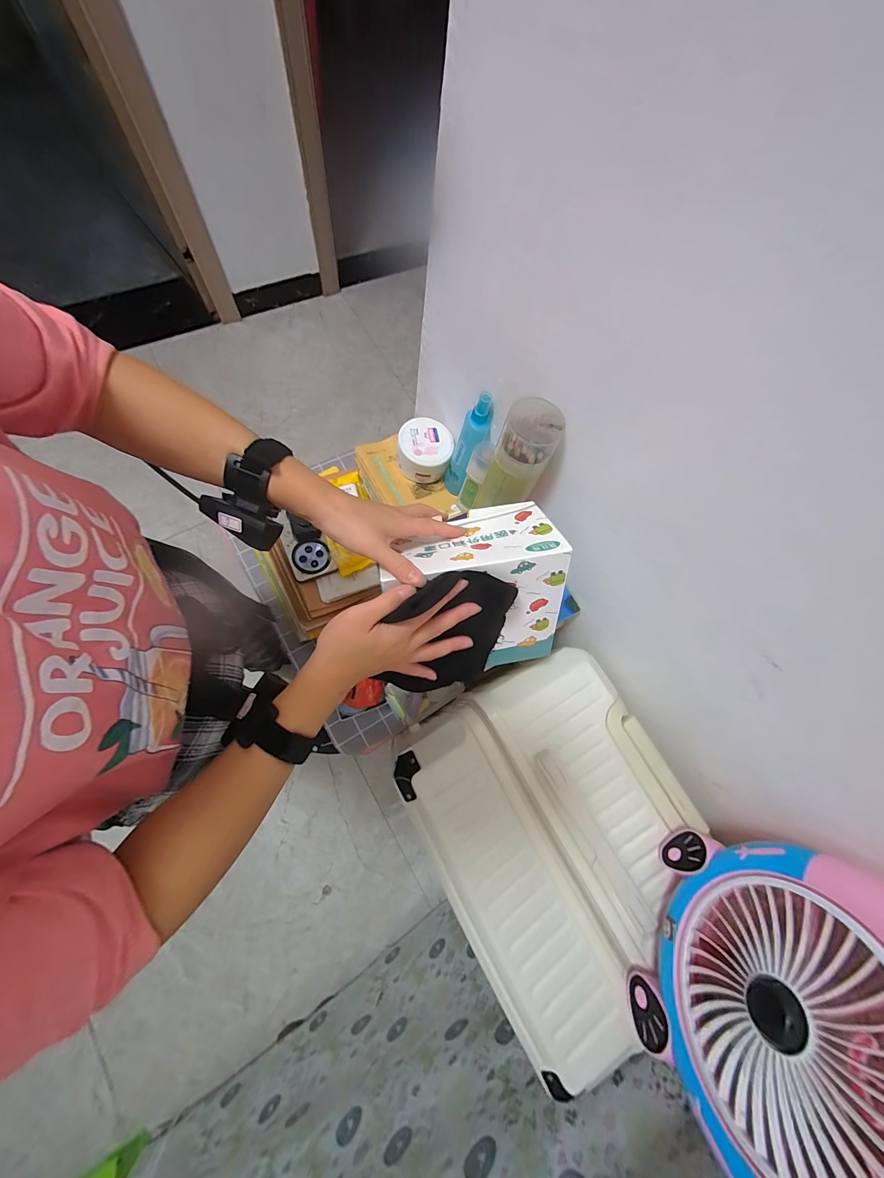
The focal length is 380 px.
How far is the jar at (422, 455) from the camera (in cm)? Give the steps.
Endpoints: (425, 417), (425, 484)
Actual size ≈ 11.5 cm
Size in the image = 484 − 417 = 67 px
Distance = focal length × actual size / size in the image = 380 × 11.5 / 67 = 65.2 cm
